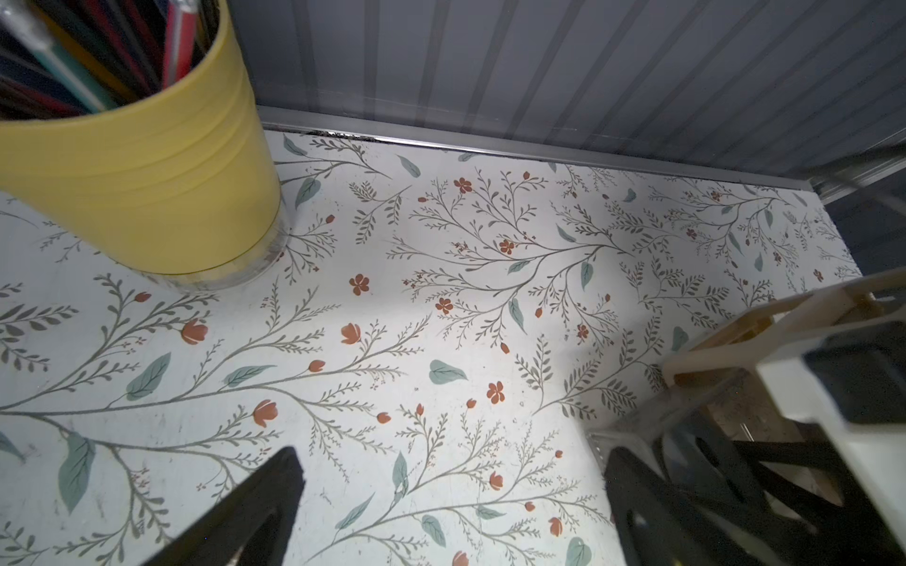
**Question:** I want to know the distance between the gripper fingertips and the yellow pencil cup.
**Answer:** 6.0 inches.

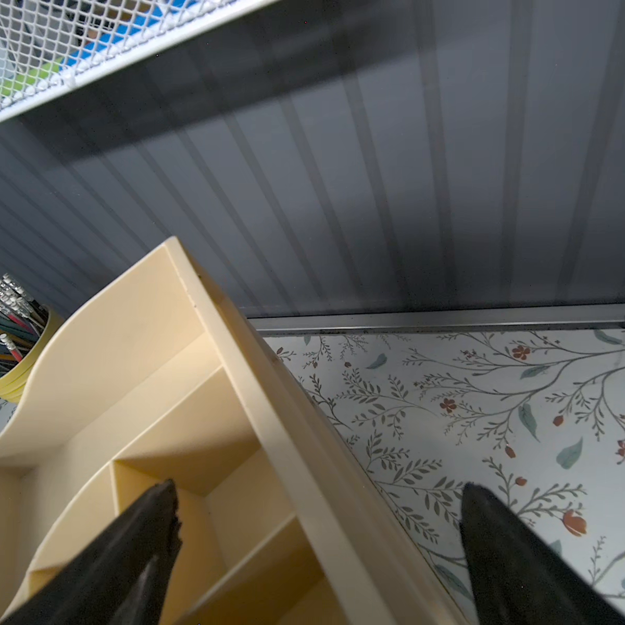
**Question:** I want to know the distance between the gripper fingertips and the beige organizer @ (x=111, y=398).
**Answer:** 6.6 inches.

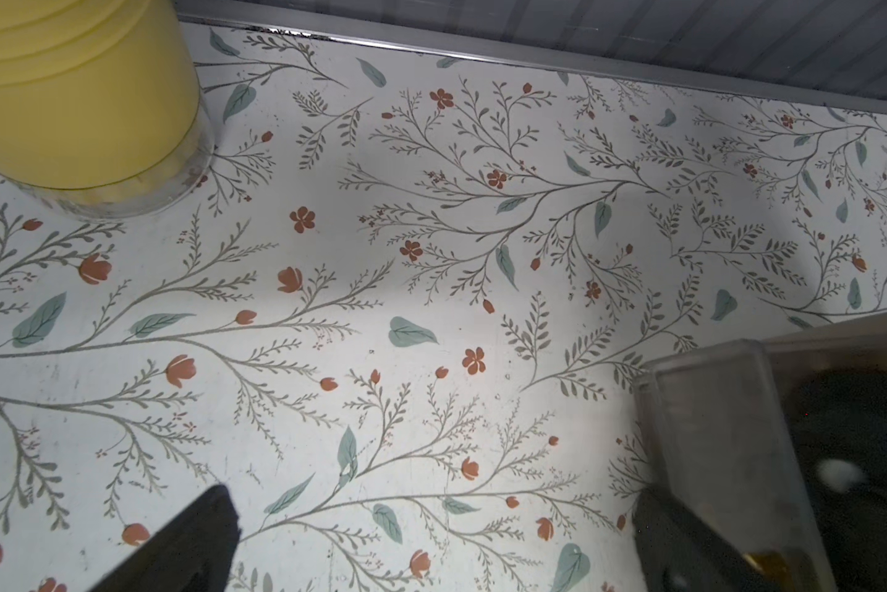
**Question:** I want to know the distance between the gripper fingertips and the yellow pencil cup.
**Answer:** 7.2 inches.

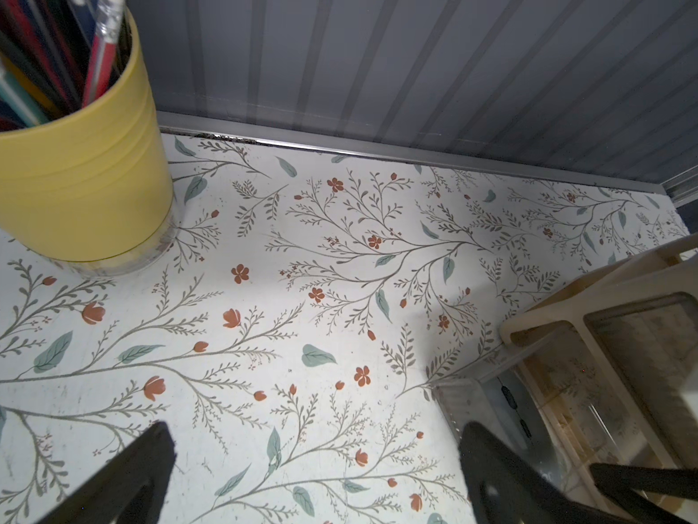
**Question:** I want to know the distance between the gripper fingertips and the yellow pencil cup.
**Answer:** 6.0 inches.

